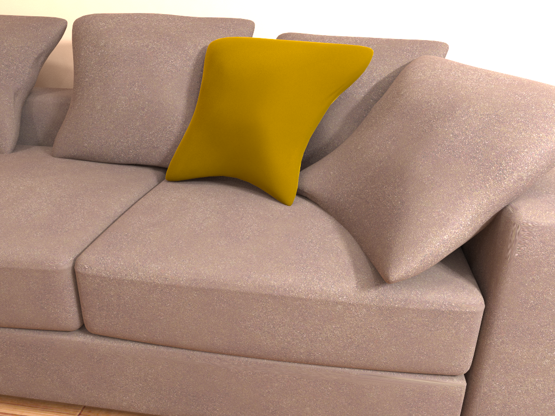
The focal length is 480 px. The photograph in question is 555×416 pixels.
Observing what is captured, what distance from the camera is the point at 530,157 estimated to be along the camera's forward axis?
1031 millimetres

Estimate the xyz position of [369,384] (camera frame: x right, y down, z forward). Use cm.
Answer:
(24, 45, 123)

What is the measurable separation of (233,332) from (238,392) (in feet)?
0.67

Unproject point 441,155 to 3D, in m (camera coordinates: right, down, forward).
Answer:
(0.39, -0.12, 1.13)

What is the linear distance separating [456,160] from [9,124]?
5.91ft

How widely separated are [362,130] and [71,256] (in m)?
0.90

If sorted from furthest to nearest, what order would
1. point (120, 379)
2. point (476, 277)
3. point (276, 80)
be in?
1. point (276, 80)
2. point (120, 379)
3. point (476, 277)

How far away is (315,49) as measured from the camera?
1.55m

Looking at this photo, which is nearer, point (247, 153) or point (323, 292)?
point (323, 292)

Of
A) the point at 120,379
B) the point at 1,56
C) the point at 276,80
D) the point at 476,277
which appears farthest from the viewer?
the point at 1,56

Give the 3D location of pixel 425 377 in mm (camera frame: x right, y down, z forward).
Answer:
(370, 425, 1204)

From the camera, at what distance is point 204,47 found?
1.84 m

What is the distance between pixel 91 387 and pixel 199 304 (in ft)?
1.53

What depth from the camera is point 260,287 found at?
45.6 inches

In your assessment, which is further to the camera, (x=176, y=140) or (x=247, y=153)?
(x=176, y=140)

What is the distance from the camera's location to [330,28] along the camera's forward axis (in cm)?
227

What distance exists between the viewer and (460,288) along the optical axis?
113 cm

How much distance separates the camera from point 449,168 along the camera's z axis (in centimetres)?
111

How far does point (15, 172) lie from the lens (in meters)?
1.71

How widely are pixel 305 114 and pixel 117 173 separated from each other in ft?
2.52

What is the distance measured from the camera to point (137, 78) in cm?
179

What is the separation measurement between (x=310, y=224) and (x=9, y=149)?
1.41 metres

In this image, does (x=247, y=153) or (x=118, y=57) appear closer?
(x=247, y=153)
